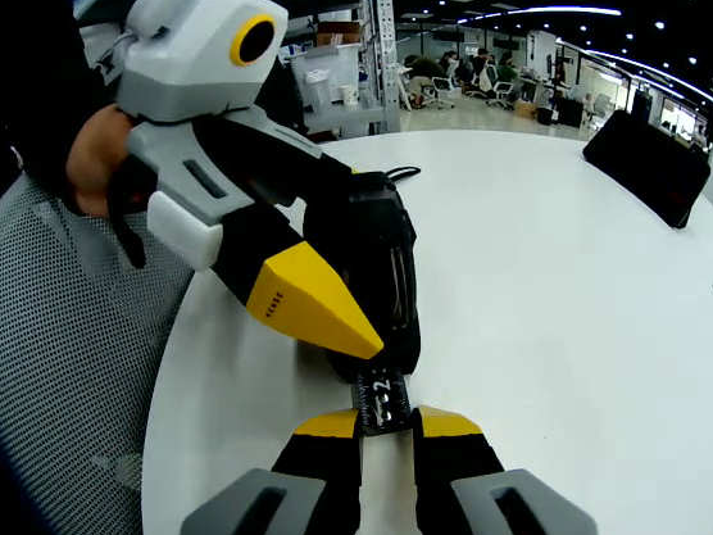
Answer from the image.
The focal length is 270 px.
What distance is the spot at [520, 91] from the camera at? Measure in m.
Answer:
Around 3.323 meters
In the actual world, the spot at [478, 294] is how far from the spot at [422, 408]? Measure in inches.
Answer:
Around 3.6 inches
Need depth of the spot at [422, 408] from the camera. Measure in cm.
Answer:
Around 10.0 centimeters
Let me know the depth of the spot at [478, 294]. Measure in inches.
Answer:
Around 6.4 inches
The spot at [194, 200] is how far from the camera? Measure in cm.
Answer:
Around 7.9 centimeters
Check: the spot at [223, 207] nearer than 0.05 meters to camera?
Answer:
No
